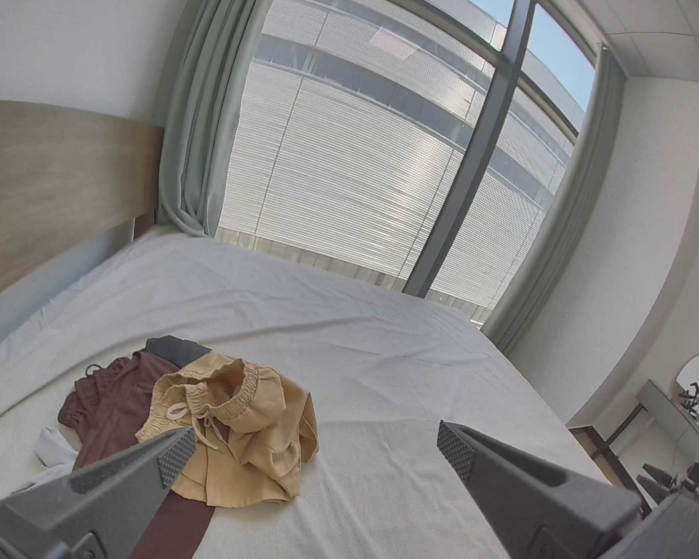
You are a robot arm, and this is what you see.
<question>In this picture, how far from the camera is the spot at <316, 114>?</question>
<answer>120.0 cm</answer>
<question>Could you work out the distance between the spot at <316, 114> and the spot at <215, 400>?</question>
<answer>133.5 cm</answer>
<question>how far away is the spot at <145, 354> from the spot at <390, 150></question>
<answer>145.6 cm</answer>
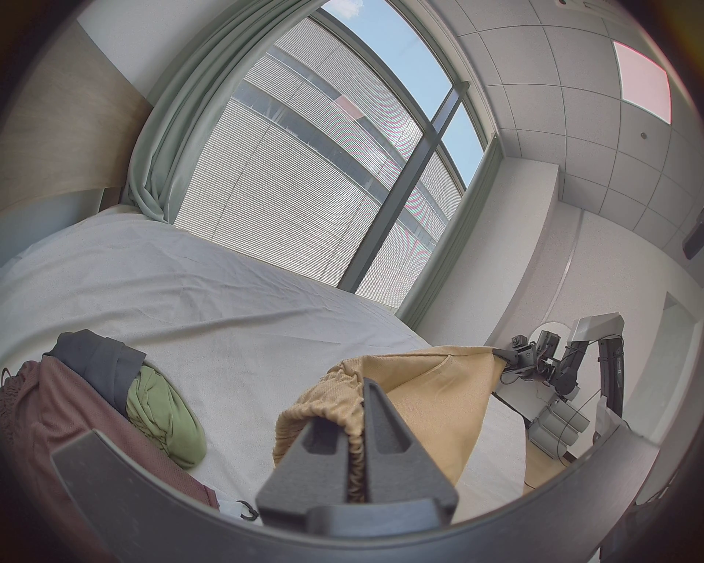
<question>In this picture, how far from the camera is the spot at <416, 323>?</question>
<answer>215.1 cm</answer>
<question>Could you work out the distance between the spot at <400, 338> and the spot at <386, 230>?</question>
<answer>86.3 cm</answer>
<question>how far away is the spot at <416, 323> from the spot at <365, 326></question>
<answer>139.9 cm</answer>
